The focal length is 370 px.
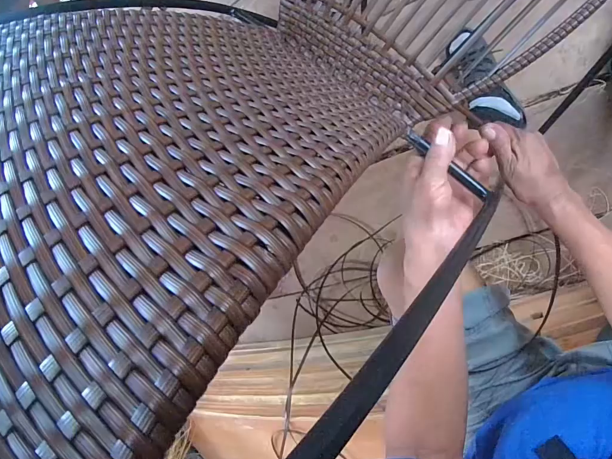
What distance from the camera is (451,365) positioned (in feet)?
1.01

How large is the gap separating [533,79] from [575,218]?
0.46m

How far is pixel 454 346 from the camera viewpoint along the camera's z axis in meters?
0.31

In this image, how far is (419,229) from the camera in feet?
1.01

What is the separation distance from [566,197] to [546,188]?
0.084 feet

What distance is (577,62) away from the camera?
0.52 meters

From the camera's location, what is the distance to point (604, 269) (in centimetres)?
25.5

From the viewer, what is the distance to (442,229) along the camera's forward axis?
1.004 feet

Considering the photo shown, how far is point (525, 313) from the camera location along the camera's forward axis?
586 millimetres

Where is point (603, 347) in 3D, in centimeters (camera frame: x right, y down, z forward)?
(36.5, 16.1, 33.3)

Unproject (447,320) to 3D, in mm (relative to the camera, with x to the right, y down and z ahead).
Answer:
(128, 86, 316)

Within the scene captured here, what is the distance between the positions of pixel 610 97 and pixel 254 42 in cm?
65.7

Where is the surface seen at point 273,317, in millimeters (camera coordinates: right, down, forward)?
(-116, 291, 1207)

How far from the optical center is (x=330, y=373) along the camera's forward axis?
2.588ft

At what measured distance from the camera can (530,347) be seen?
39.9 cm
